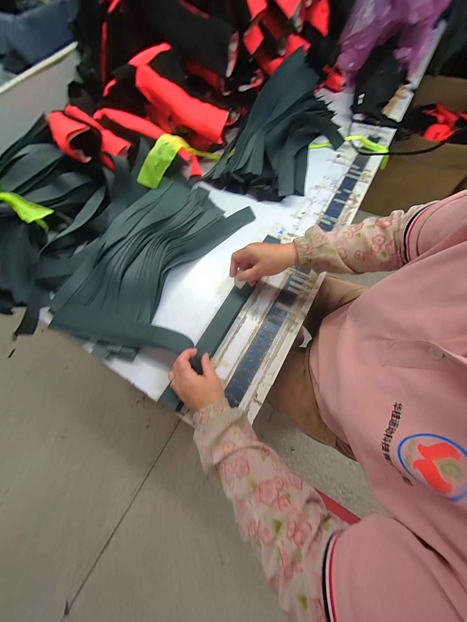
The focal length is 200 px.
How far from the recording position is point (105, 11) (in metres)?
0.486

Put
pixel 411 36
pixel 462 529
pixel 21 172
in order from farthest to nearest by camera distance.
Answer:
pixel 411 36
pixel 21 172
pixel 462 529

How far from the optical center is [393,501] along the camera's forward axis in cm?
19.3

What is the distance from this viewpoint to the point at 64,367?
3.661ft

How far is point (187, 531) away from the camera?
890mm

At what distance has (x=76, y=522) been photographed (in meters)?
0.889

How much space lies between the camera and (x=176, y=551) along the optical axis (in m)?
0.862

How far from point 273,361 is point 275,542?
9.88 inches

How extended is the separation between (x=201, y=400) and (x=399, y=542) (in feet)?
0.835

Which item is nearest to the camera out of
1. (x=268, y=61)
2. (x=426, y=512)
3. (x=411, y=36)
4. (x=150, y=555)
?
(x=426, y=512)

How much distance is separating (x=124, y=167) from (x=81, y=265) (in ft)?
0.872

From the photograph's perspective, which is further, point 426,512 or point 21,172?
point 21,172

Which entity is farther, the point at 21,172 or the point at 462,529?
the point at 21,172

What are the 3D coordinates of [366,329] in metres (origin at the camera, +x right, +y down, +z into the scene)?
(0.180, 0.025, 0.273)

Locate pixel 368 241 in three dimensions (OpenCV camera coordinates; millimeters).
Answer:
(226, -116, 337)

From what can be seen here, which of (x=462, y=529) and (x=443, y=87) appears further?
(x=443, y=87)

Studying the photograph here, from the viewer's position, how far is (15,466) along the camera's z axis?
0.978 m

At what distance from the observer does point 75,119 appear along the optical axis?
0.494 m

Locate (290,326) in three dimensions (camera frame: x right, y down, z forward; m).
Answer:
(0.125, 0.034, 0.444)

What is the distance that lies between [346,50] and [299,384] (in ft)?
3.405

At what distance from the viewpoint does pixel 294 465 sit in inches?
36.96

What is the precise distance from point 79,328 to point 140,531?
1.019m

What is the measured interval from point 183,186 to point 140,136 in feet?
0.459
